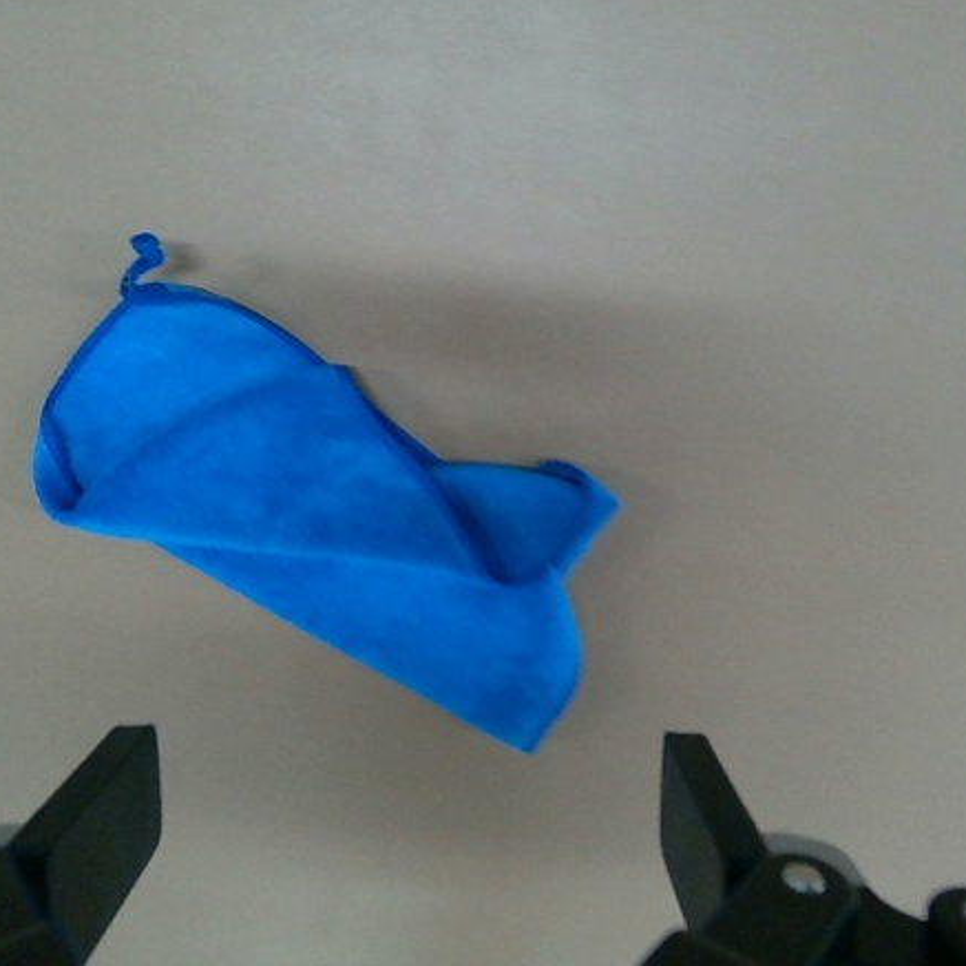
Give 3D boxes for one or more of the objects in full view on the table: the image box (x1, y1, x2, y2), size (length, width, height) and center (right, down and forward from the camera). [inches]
blue cloth: [33, 234, 617, 752]; [11.1, 5.5, 0.6]; [-2.6, 0.5, 16.1] in

